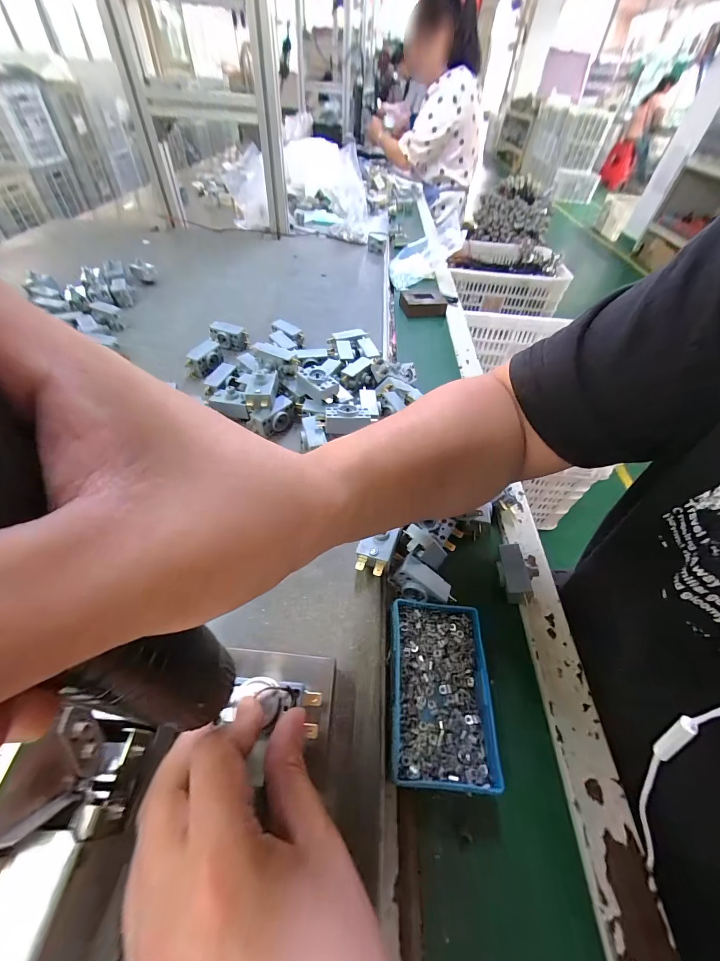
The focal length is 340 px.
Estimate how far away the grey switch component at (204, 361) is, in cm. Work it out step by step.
Opposite edges: (188, 373), (219, 344)
Physical size ~ 5.5 cm
Size in the image = sqrt((219 - 188)**2 + (373 - 344)**2) = 42 px
Distance from the camera = focal length * physical size / size in the image = 340 * 5.5 / 42 = 44.5 cm
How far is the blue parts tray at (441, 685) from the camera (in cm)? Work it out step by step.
Opposite edges: (447, 604), (447, 791)
Physical size ~ 13.8 cm
Size in the image = 791 - 604 = 187 px
Distance from the camera = focal length * physical size / size in the image = 340 * 13.8 / 187 = 25.1 cm
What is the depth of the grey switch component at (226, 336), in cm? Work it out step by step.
Opposite edges: (209, 332), (248, 342)
Physical size ~ 5.7 cm
Size in the image = sqrt((248 - 209)**2 + (342 - 332)**2) = 40 px
Distance from the camera = focal length * physical size / size in the image = 340 * 5.7 / 40 = 48.5 cm
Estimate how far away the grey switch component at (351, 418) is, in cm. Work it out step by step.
Opposite edges: (325, 423), (378, 413)
Physical size ~ 5.7 cm
Size in the image = sqrt((378 - 325)**2 + (423 - 413)**2) = 54 px
Distance from the camera = focal length * physical size / size in the image = 340 * 5.7 / 54 = 35.9 cm
